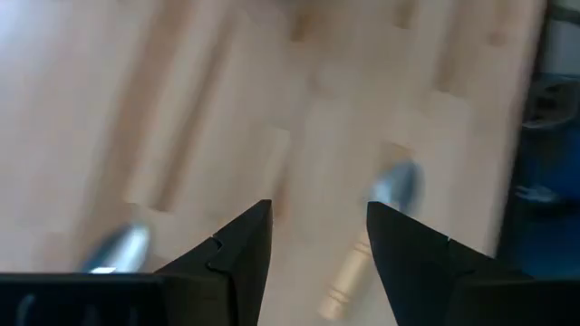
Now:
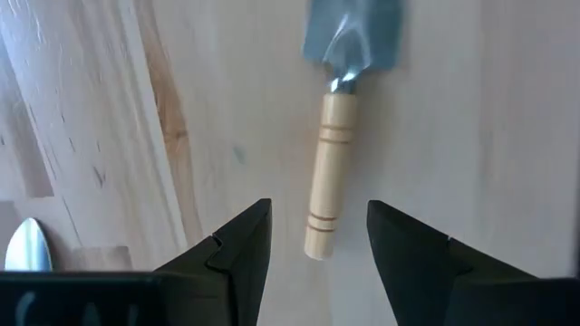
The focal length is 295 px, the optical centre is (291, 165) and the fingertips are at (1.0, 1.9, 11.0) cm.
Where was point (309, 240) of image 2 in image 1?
[330, 306]
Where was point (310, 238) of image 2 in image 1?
[330, 305]
